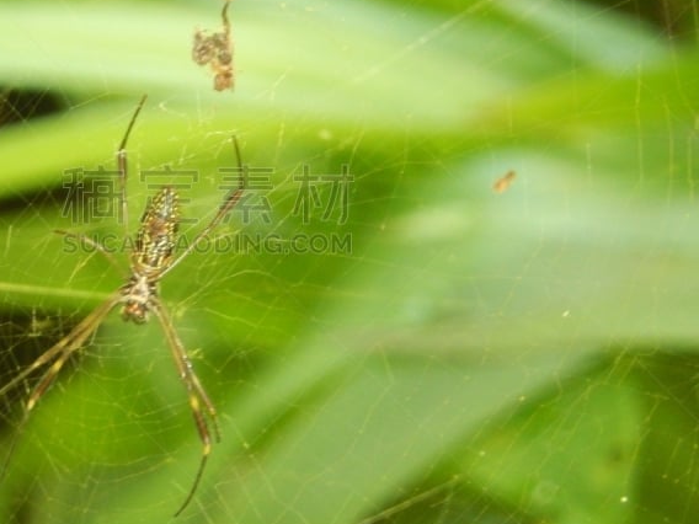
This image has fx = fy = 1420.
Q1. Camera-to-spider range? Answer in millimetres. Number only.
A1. 251

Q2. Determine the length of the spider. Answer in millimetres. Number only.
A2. 73

